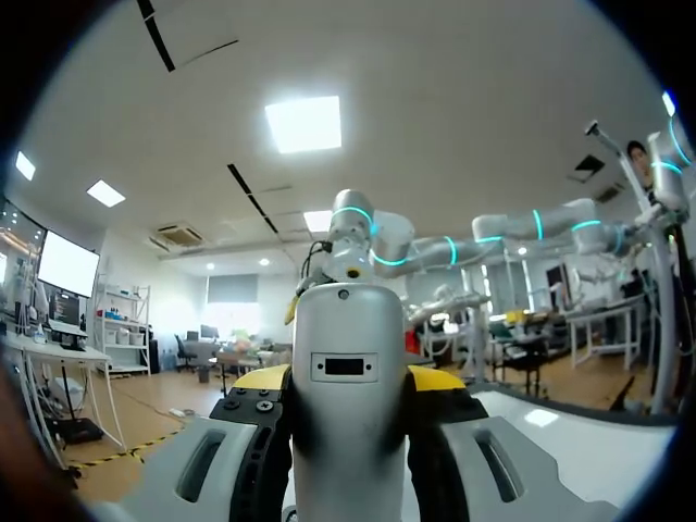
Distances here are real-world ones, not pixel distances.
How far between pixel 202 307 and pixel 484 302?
5.654 meters

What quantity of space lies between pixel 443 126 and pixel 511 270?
3.849m

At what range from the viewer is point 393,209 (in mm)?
3241

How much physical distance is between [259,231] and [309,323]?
3.850 metres

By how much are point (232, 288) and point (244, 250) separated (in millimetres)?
1428

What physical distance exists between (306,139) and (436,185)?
1.724 meters

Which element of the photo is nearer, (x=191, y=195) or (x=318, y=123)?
(x=318, y=123)

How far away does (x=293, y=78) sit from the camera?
121.7 cm

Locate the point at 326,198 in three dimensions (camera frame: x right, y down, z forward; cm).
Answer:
(-34.5, -91.4, 287.8)

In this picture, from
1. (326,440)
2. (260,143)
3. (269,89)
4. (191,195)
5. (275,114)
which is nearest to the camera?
(326,440)

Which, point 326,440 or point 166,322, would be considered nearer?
point 326,440

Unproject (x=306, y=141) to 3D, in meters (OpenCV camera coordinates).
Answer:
(-0.425, -1.142, 1.816)

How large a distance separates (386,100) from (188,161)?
2025 mm

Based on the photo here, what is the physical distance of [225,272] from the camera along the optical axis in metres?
4.873

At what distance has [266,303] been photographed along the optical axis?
190.56 inches

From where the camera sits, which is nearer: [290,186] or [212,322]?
[290,186]

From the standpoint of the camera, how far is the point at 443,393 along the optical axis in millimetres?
74

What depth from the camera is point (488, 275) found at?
466.8cm

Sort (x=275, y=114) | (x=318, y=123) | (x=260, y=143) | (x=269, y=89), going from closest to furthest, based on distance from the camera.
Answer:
(x=269, y=89)
(x=275, y=114)
(x=318, y=123)
(x=260, y=143)

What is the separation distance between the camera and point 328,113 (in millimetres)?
1534

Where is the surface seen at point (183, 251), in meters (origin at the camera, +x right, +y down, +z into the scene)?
(-3.544, -0.360, 3.845)

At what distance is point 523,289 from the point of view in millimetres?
4069

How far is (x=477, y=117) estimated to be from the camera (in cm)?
156.2
